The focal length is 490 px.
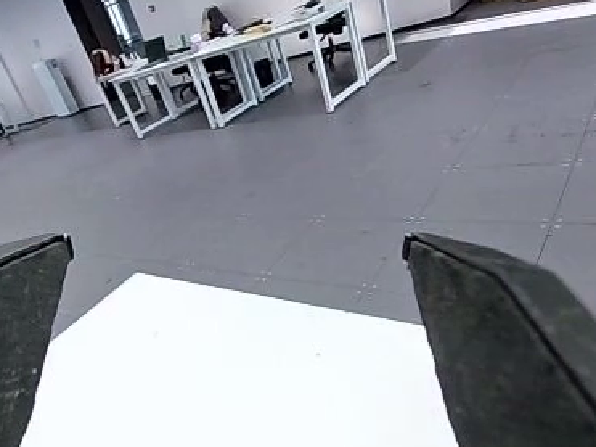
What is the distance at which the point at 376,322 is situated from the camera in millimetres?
546

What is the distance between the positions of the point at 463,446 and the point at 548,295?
0.031 metres

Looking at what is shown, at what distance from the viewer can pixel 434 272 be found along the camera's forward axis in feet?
0.307

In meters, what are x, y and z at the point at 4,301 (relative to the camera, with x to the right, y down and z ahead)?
(-0.047, 0.012, 0.073)

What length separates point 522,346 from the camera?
6.7 centimetres

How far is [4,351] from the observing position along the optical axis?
72 mm

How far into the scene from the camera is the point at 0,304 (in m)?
0.072

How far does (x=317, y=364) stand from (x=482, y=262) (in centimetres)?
45.8

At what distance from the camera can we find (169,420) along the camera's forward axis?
1.644 feet

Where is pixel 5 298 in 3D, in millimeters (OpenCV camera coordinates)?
(-47, 12, 74)

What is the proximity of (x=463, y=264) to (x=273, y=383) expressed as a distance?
1.494 feet

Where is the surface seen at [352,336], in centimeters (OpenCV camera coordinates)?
(5.7, 12.2, 53.5)

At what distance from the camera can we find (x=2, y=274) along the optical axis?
0.073 metres

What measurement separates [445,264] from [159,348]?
57.8cm

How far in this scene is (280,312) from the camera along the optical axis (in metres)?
0.604

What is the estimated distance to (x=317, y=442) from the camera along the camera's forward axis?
43.5 cm
